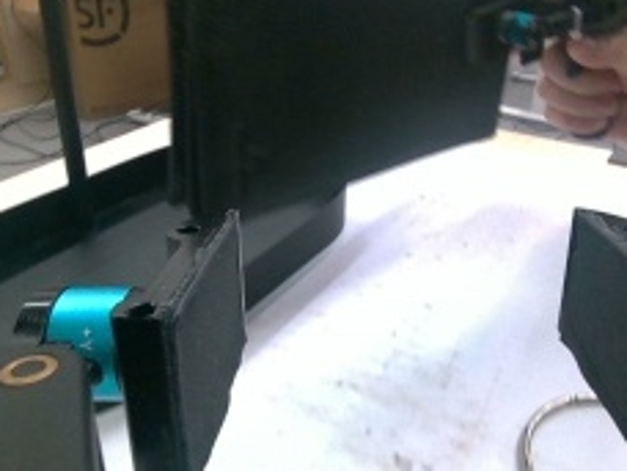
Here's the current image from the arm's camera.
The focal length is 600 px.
### What's the range from the camera to the surface at x=262, y=177, in centimetres? A rough figure will do. Reply in plain English.
It's roughly 23 cm from the lens.

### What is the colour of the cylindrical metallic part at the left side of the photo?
Bright turquoise blue

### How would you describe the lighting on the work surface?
The surface is brightly lit and appears nearly washed out in places.

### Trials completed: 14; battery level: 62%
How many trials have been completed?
A total of 14 trials have been completed.

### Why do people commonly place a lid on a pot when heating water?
A lid retains heat, which helps the water boil sooner.

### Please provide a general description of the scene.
Two dark gripper jaws extend over a white surface, on which part of a thin metallic loop is visible at the lower right. A large black object stands behind them, and a hand holds a dark device at the upper right. A cardboard box and some cables appear in the background.

